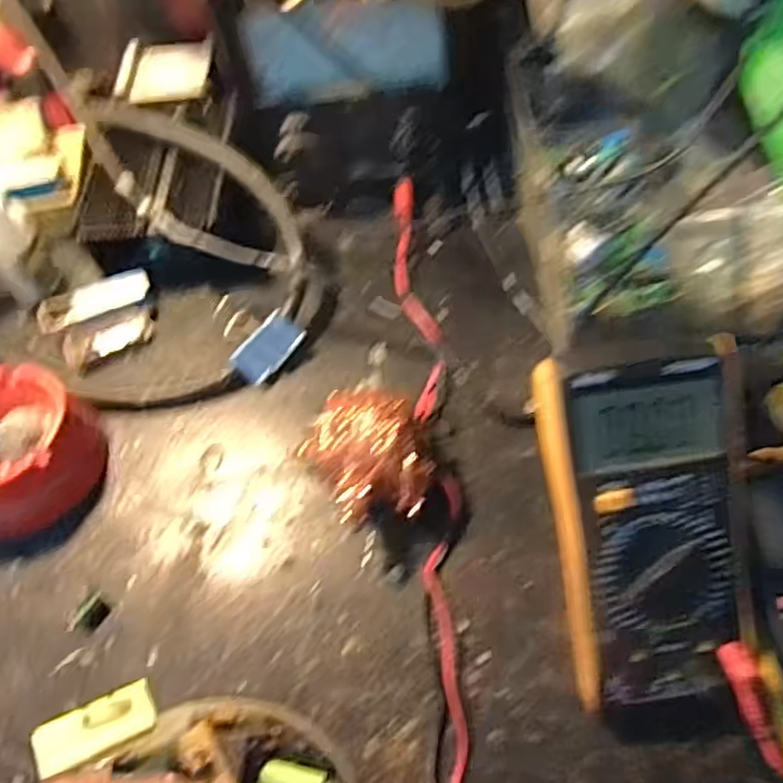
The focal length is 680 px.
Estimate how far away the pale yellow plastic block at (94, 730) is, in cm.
27.9
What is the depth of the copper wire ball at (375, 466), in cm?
38.2
